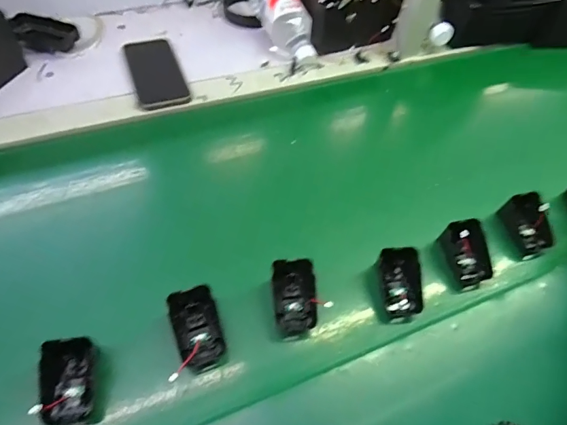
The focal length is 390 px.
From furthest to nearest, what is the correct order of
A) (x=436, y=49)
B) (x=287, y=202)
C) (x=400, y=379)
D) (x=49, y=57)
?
1. (x=287, y=202)
2. (x=436, y=49)
3. (x=49, y=57)
4. (x=400, y=379)

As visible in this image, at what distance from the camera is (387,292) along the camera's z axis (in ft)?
1.369

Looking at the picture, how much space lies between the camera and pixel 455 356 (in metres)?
0.394

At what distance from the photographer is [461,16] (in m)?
0.641

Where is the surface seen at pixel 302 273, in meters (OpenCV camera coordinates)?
(0.020, 0.063, 0.396)

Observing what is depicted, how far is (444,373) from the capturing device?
38.0 cm

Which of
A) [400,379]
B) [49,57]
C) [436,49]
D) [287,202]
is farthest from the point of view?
[287,202]

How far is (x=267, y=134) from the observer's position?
0.745m

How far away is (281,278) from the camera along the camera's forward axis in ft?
1.295

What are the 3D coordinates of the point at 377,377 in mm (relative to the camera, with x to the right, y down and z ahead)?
(90, 158, 373)

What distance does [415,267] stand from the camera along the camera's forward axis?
0.412m

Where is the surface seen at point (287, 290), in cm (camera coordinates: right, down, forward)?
(0.4, 8.1, 40.3)

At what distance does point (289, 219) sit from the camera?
816 mm

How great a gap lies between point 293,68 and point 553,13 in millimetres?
470

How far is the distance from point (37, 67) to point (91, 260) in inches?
13.12

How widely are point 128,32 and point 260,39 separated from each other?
0.747 ft

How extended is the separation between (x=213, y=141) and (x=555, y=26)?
25.60 inches

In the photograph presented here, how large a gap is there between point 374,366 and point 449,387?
7.2 cm

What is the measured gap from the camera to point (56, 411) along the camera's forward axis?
13.05 inches

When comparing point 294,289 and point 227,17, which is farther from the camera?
point 227,17

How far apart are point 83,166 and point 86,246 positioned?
20.7cm

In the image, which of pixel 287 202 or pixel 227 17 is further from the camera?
pixel 287 202
